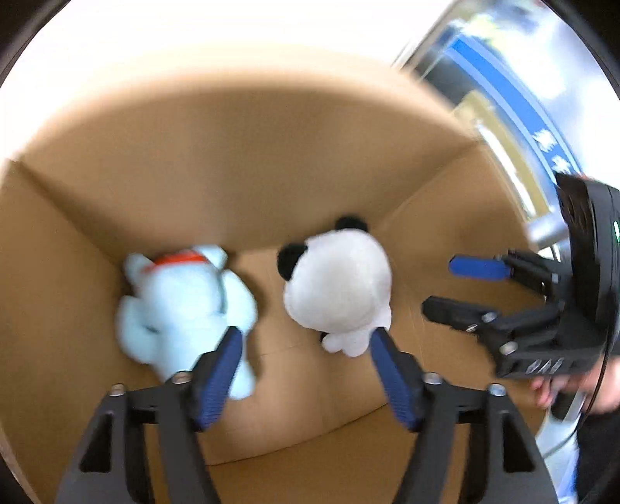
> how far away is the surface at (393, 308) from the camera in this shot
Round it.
15 in
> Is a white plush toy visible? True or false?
true
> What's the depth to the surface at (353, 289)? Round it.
12 in
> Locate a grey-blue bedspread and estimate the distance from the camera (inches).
not in the image
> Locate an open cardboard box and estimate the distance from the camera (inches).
(233, 163), 7 in
